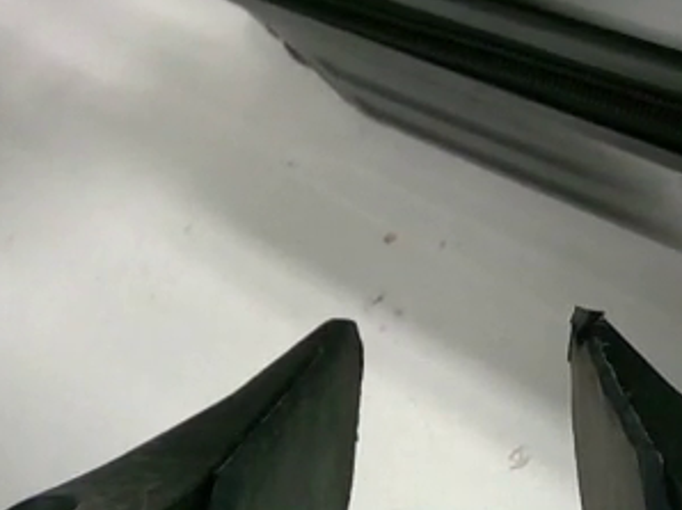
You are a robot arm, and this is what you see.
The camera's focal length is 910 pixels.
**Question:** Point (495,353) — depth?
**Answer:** About 12.8 inches.

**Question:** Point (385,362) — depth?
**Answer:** About 13.6 inches.

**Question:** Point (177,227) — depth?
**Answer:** About 17.0 inches.

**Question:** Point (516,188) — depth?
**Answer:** About 13.7 inches.

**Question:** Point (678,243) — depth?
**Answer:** About 11.8 inches.

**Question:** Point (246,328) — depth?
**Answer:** About 15.2 inches.

